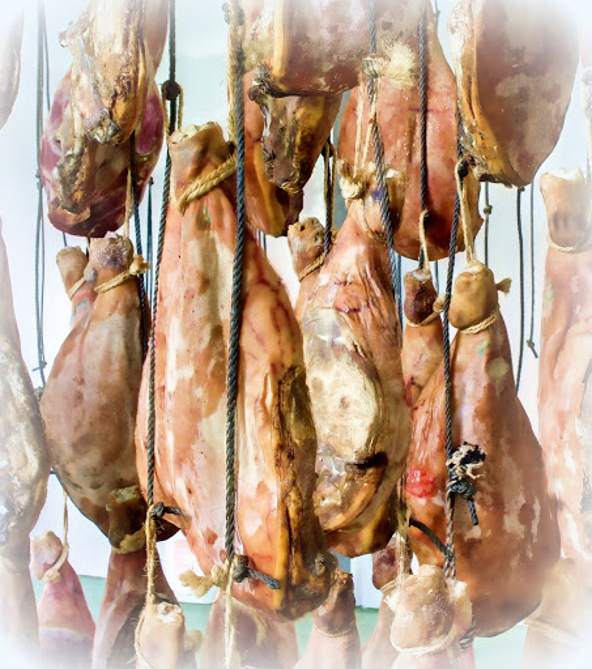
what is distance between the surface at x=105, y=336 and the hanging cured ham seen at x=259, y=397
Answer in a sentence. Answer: The vector from the surface at x=105, y=336 to the hanging cured ham seen at x=259, y=397 has a length of 55 centimetres.
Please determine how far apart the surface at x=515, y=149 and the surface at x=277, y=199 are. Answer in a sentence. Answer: The actual distance between the surface at x=515, y=149 and the surface at x=277, y=199 is close to 48 centimetres.
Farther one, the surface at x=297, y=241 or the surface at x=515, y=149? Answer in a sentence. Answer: As for the surface at x=297, y=241 and the surface at x=515, y=149, the farther away is the surface at x=297, y=241.
